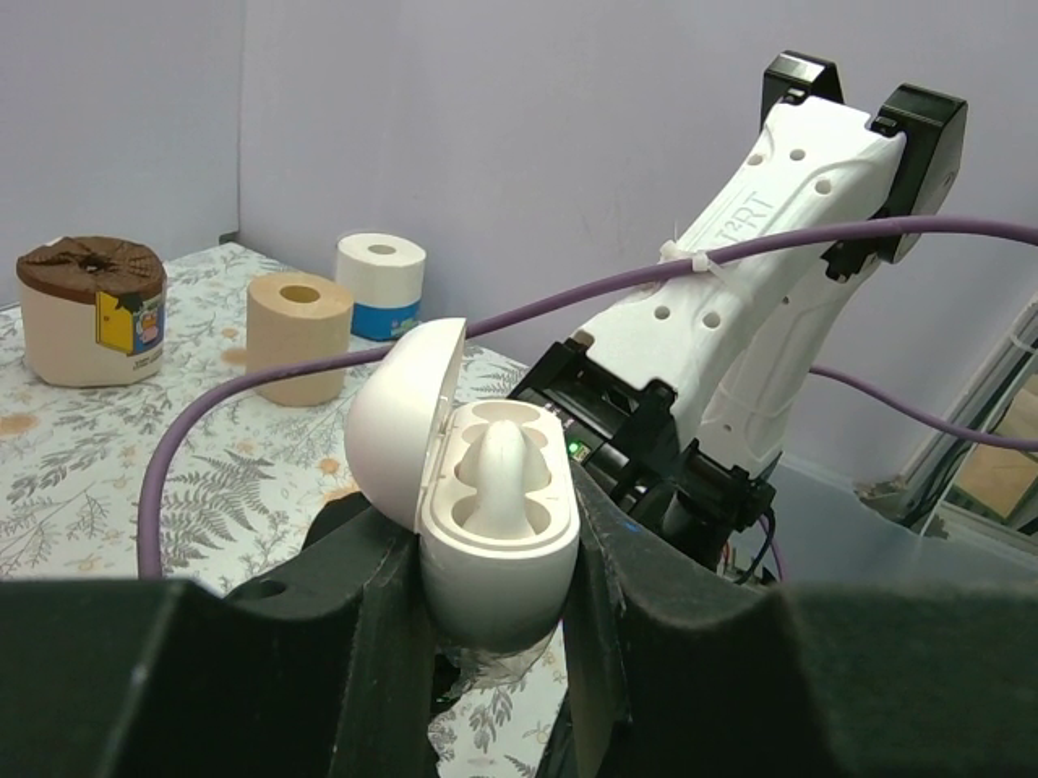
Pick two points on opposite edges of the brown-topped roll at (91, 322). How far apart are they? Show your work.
Actual size ≈ 14.7 cm
Edge pixels: (91, 237), (91, 386)
Size in the image = 386 − 237 = 149 px
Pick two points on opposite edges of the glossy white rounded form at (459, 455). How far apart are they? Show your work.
Actual size ≈ 5.1 cm
Edge pixels: (397, 346), (556, 625)
Size in the image = √((556 − 397)² + (625 − 346)²) = 321 px
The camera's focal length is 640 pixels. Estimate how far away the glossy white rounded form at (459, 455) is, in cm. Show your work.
Distance = focal length × actual size ÷ size in the image = 640 × 5.1 ÷ 321 = 10.2 cm
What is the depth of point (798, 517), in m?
0.731
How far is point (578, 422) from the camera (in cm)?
27.4
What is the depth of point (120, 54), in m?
0.729
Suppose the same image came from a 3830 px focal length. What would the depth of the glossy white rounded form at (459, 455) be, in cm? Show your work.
Distance = focal length × actual size ÷ size in the image = 3830 × 5.1 ÷ 321 = 60.9 cm
